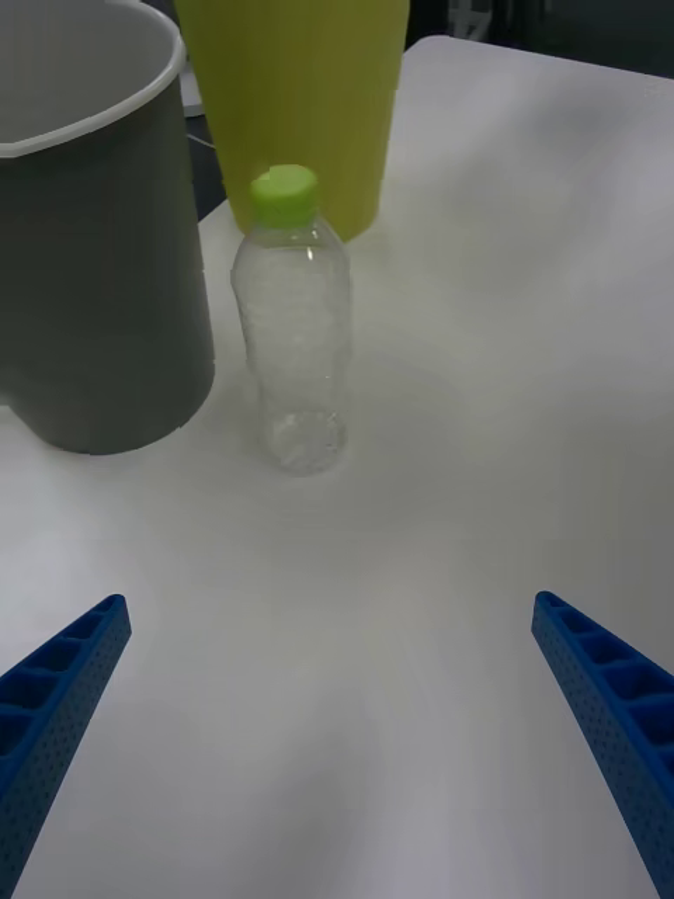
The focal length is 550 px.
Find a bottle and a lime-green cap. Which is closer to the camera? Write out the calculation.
Bottle: pixel (291, 285), depth: about 26.9 cm
Lime-green cap: pixel (280, 194), depth: about 24.1 cm
Compare the depths: 24.1 < 26.9
Closer: lime-green cap
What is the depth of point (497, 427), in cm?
42.3
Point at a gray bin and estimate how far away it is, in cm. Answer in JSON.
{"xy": [104, 313], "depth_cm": 30.8}
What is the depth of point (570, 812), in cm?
28.1
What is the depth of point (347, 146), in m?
0.47
